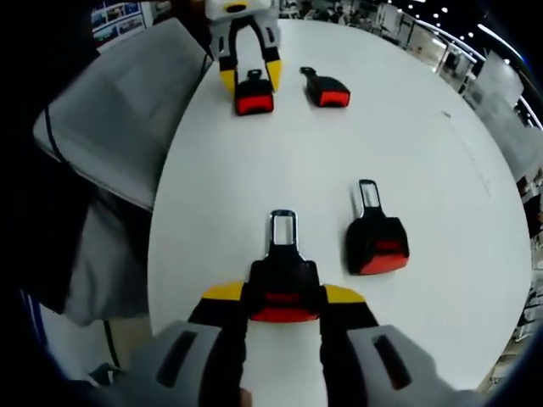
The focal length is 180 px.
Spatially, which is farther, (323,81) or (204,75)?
(204,75)

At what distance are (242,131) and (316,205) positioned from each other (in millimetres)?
126

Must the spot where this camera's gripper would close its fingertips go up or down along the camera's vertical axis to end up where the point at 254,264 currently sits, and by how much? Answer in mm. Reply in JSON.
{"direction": "up", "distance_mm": 19}

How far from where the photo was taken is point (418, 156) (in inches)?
7.49

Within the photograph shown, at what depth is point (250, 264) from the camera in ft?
0.464

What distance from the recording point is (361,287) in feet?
0.431

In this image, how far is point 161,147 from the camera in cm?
21.4

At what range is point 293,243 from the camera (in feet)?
0.472

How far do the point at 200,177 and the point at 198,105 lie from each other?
0.496 feet

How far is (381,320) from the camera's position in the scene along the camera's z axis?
118 millimetres

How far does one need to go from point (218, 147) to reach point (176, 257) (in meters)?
0.127

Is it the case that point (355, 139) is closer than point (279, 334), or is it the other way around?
point (279, 334)

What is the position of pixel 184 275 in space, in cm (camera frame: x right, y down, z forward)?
(-8.2, 6.0, 13.6)

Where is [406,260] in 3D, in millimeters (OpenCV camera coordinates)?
(106, 43, 115)

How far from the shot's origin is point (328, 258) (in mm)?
143

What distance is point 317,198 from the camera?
16.4 centimetres

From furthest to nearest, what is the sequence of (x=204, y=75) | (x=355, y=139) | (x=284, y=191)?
(x=204, y=75), (x=355, y=139), (x=284, y=191)

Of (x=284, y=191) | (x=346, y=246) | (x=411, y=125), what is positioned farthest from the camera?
(x=411, y=125)

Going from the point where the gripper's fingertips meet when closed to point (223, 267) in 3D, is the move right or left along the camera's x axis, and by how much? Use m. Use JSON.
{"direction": "left", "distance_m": 0.049}

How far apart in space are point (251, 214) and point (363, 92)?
11.59 inches

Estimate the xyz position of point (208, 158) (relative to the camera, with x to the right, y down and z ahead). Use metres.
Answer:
(-0.077, -0.056, 0.186)

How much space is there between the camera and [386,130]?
20.8 cm

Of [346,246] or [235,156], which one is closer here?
[346,246]

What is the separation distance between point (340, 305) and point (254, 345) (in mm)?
88

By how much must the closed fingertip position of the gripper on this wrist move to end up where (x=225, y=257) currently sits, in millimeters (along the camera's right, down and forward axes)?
(-48, -20, 18)

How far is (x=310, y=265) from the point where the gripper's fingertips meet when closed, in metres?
0.028

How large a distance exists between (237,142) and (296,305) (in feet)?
0.575
